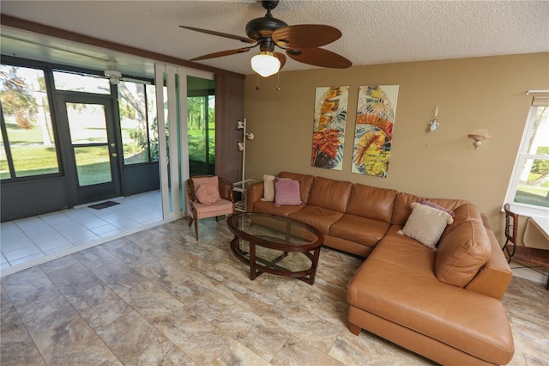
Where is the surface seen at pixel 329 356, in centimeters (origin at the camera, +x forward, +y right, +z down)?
(180, 40, 125)

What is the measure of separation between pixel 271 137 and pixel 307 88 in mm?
1035

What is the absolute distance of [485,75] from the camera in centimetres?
281

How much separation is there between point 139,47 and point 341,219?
3365 mm

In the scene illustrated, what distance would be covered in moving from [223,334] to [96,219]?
3292mm

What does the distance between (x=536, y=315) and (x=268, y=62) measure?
3218mm

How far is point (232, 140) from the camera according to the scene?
4633 mm

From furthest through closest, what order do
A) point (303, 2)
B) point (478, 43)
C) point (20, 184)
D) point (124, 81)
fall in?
point (124, 81), point (20, 184), point (478, 43), point (303, 2)

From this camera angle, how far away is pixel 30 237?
11.0 feet

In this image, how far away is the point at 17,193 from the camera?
12.7 ft

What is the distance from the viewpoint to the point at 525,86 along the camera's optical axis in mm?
2660

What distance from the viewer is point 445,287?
1.91 m

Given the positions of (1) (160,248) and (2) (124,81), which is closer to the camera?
(1) (160,248)

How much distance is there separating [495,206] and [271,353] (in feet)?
10.0

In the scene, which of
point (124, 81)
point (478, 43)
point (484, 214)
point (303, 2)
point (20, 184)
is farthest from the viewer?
point (124, 81)

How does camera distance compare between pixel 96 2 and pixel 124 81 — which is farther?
pixel 124 81

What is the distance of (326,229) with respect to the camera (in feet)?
10.5

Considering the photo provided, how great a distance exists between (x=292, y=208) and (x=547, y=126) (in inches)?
120

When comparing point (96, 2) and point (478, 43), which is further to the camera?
point (478, 43)

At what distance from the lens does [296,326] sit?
206cm

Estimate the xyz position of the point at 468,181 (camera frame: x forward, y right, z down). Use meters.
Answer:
(3.06, 2.39, -0.02)

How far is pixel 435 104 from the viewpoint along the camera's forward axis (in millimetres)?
3119

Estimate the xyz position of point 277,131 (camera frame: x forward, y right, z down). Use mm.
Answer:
(4426, 53, -922)
